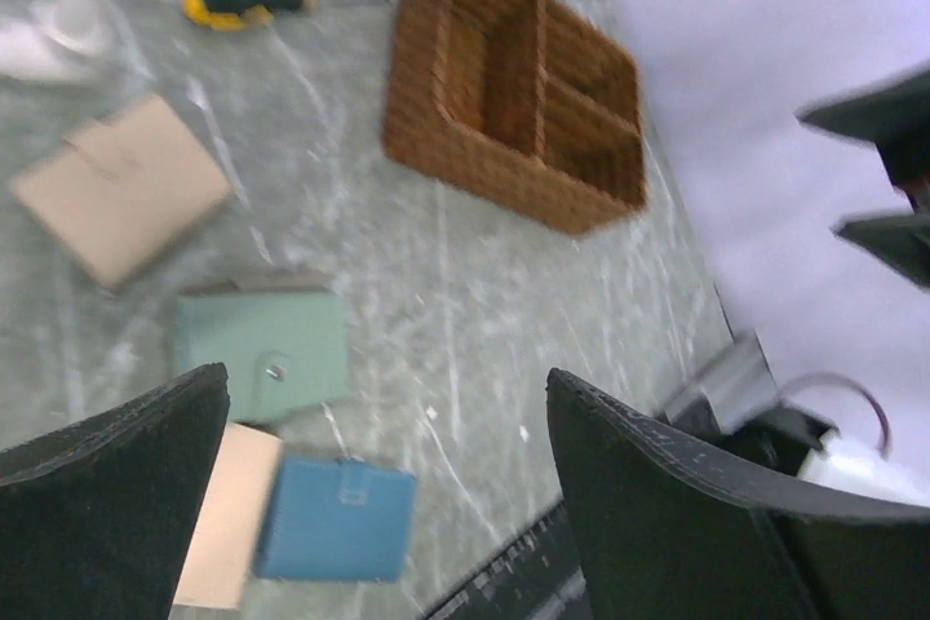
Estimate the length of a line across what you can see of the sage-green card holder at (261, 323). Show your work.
Physical size ~ 10.9 cm
Opposite edges: (176, 352), (347, 344)
Apparent size = sqrt((347 - 176)**2 + (352 - 344)**2) = 171 px
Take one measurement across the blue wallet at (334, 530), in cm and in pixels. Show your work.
Physical size ~ 7.7 cm
Opposite edges: (332, 580), (338, 462)
Apparent size = sqrt((338 - 332)**2 + (580 - 462)**2) = 118 px
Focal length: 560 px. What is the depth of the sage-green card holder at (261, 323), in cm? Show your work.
Depth = focal length * physical size / apparent size = 560 * 10.9 / 171 = 35.7 cm
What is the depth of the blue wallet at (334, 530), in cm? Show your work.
Depth = focal length * physical size / apparent size = 560 * 7.7 / 118 = 36.5 cm
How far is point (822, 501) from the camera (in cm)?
6.4
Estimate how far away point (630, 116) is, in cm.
58.4
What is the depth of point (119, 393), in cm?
33.4
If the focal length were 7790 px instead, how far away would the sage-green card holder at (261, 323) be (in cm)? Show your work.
Depth = focal length * physical size / apparent size = 7790 * 10.9 / 171 = 496.6 cm
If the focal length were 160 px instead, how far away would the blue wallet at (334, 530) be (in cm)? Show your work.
Depth = focal length * physical size / apparent size = 160 * 7.7 / 118 = 10.4 cm
